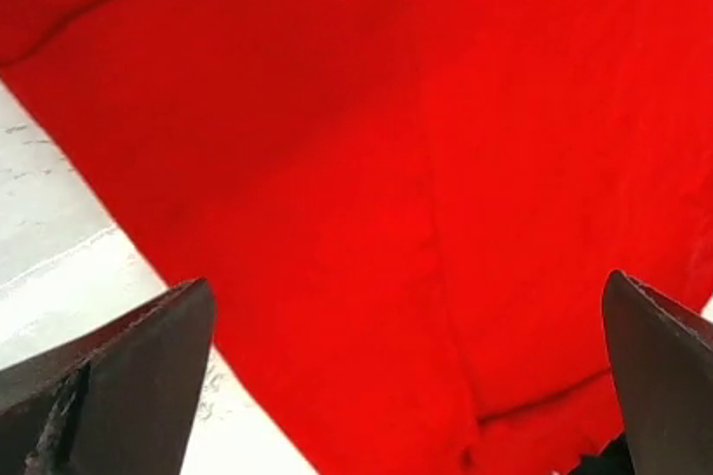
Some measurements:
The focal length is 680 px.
The red cloth at pixel column 395, row 82 lies roughly 131mm from the fingertips.
